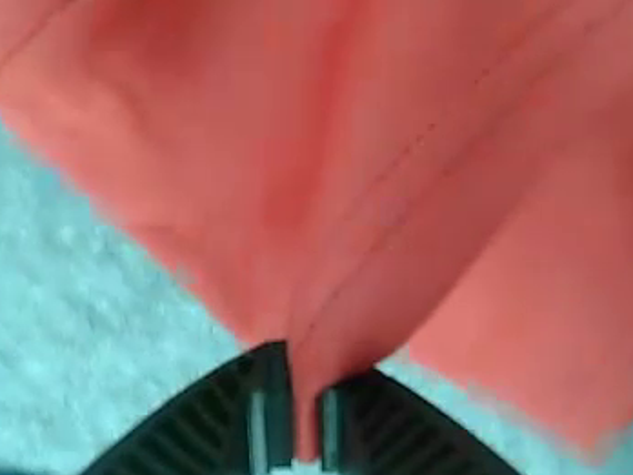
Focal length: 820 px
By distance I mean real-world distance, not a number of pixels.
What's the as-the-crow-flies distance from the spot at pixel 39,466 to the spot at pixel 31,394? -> 23 mm
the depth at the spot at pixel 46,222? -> 205 mm
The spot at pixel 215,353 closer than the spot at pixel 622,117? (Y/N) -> N
